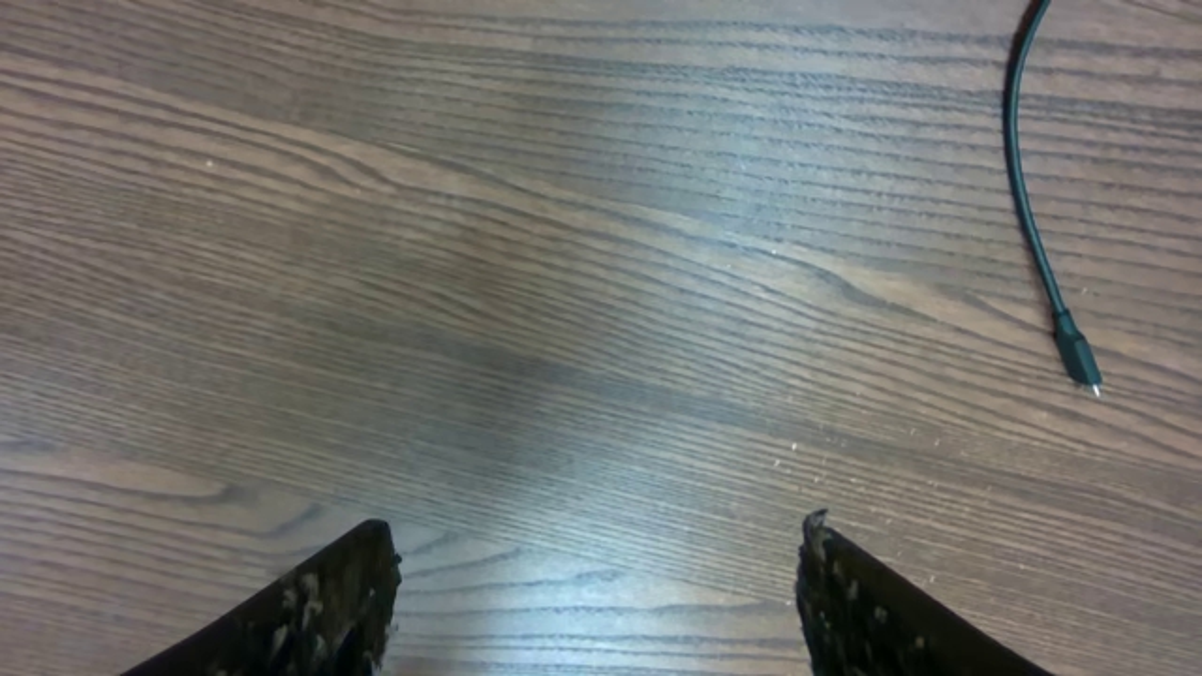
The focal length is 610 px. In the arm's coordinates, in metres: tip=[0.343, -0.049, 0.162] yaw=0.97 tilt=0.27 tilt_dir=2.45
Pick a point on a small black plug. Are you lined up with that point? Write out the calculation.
Small black plug: pixel (1071, 338)
Where the gripper would land: (591, 342)
Offset right in the image: about 0.208 m
Offset up in the image: about 0.004 m
Image right, in the arm's axes = (cos(yaw), sin(yaw)) = (cos(0.97), sin(0.97)) = (0.565, 0.825)
Image up, in the arm's axes = (-sin(yaw), cos(yaw)) = (-0.825, 0.565)
Move = offset right * image right + offset up * image up = 0.208 * (0.565, 0.825) + 0.004 * (-0.825, 0.565) = (0.114, 0.174) m
Target = tip + move = (0.343, -0.049) + (0.114, 0.174) = (0.457, 0.125) m
Distance to move = sqrt(0.114^2 + 0.174^2) = 0.208 m
Lined up (within 0.02 m)? 0.208 >= 0.02, so no
